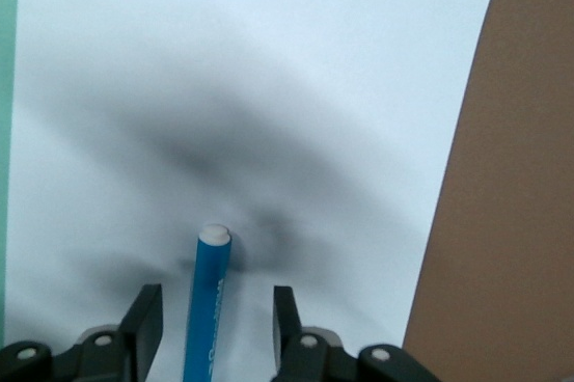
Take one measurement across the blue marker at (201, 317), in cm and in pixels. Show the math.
Real span: about 1.5 cm
Edge pixels: (189, 316), (218, 319)
Span in the image = sqrt((218 - 189)^2 + (319 - 316)^2) = 29 px
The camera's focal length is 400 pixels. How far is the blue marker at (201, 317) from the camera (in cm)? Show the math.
Depth = focal length * real span / span in the image = 400 * 1.5 / 29 = 20.7 cm
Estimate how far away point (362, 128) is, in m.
0.19
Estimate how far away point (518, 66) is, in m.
0.19
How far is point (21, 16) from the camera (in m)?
0.18
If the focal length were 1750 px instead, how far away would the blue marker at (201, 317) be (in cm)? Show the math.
Depth = focal length * real span / span in the image = 1750 * 1.5 / 29 = 90.5 cm
